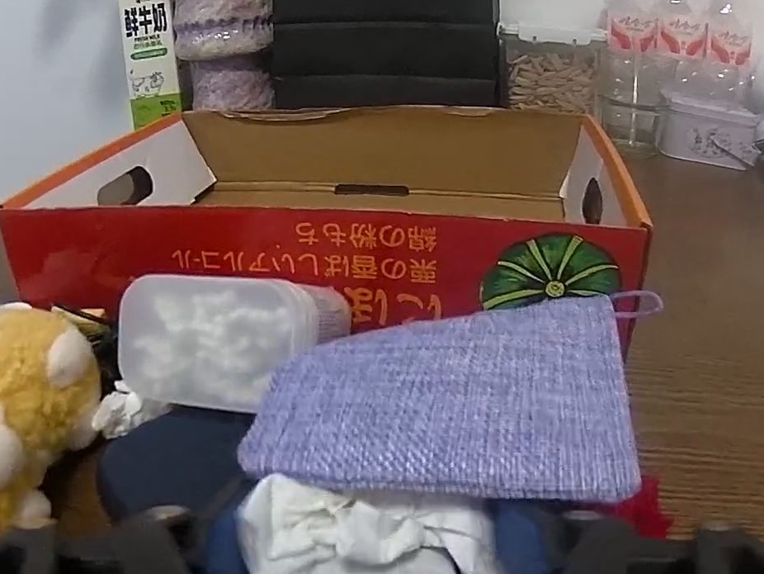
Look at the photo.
Prompt: Seen from the reverse side of a transparent slide of this photo, which side of the white-and-yellow plush toy is the purple woven pouch on: right or left?
Response: left

Prompt: Would a hand coming straight in from the left edge of the frame pass the purple woven pouch's horizontal position before reaching the white-and-yellow plush toy's?
Response: no

